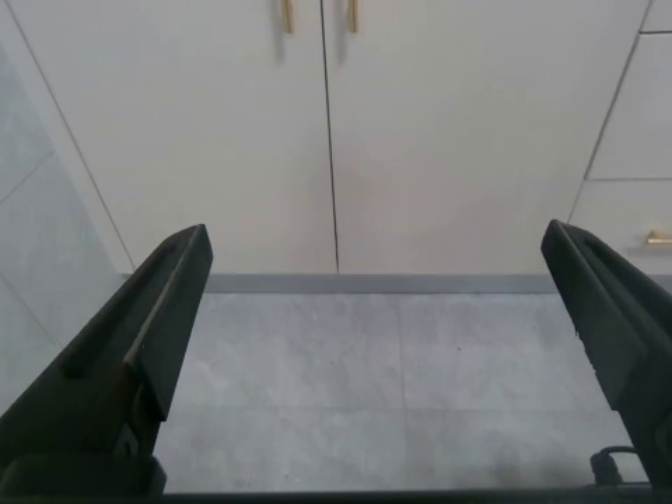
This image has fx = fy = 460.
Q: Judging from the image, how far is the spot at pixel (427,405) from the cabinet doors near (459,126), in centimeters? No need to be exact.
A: 50 cm
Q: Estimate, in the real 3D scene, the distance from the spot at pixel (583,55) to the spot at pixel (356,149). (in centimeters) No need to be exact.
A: 35 cm
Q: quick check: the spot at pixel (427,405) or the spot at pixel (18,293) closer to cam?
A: the spot at pixel (18,293)
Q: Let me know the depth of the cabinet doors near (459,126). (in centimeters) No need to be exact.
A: 71 cm
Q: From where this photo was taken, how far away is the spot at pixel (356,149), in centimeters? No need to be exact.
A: 75 cm
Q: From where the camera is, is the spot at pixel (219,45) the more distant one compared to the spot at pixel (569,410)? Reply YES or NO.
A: NO
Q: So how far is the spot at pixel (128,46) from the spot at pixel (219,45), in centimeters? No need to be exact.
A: 13 cm
